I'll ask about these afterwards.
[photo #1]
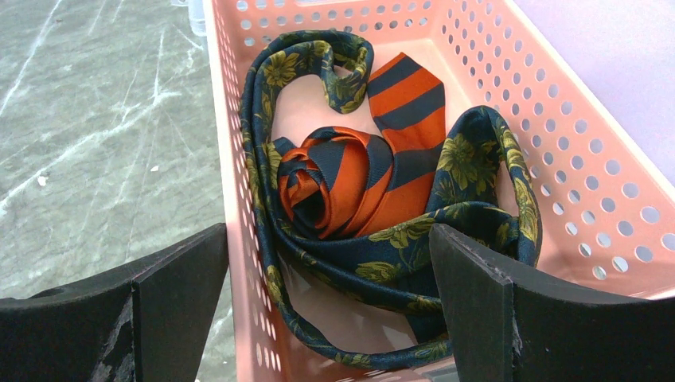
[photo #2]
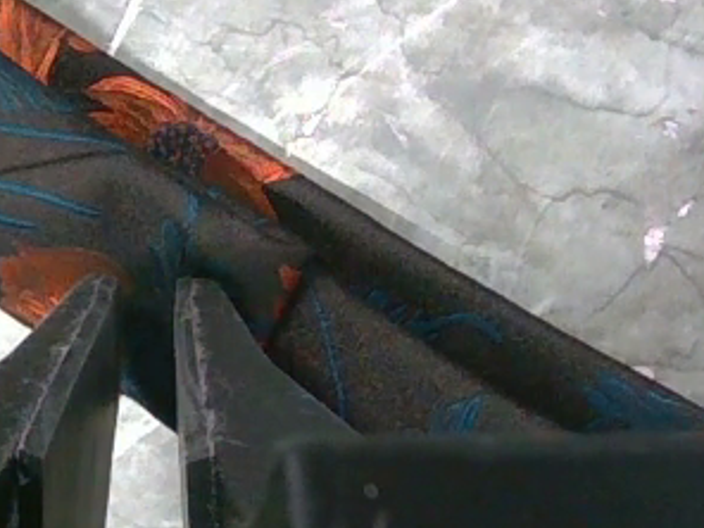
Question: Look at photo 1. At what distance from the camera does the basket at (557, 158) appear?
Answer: About 8.3 inches

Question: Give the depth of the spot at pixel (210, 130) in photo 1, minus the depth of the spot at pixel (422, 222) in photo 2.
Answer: 4.9 inches

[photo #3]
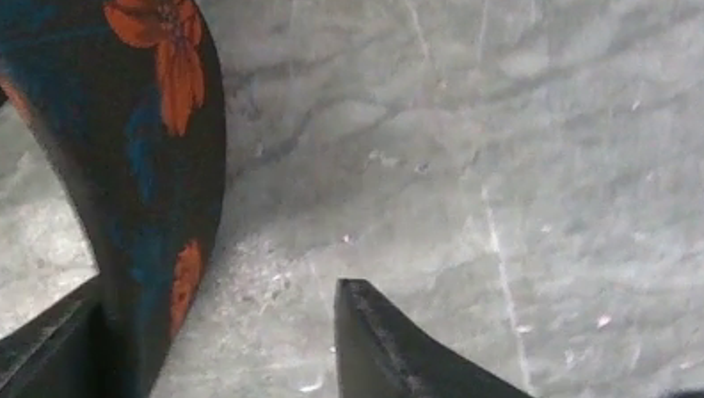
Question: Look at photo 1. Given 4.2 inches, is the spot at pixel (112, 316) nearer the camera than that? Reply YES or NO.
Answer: YES

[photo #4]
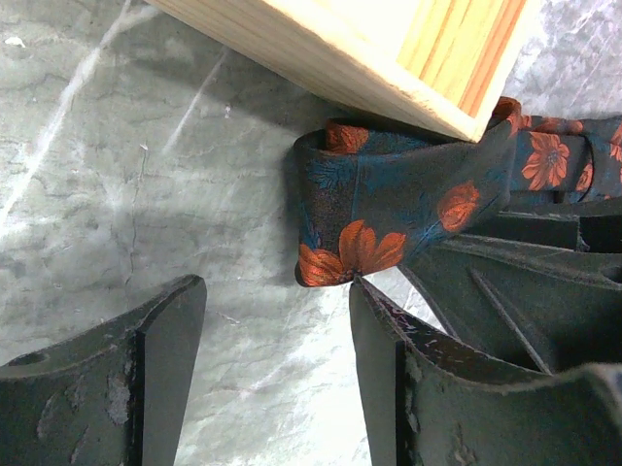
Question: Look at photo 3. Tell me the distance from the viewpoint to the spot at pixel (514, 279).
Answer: About 7.3 inches

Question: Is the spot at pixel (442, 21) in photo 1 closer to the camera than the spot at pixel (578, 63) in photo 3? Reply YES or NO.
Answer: NO

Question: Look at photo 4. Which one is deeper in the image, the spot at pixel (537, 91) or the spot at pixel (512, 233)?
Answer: The spot at pixel (537, 91)

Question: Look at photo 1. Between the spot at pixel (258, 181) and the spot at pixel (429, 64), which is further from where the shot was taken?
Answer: The spot at pixel (429, 64)

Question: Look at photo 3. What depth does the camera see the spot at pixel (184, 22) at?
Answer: About 5.8 inches

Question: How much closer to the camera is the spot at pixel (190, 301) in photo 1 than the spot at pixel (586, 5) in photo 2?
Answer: 1.2 inches

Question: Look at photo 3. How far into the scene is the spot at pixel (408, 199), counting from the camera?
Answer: About 7.1 inches

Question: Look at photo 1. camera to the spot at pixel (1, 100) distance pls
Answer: About 11.1 inches

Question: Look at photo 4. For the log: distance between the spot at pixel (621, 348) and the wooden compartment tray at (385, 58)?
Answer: About 4.6 inches

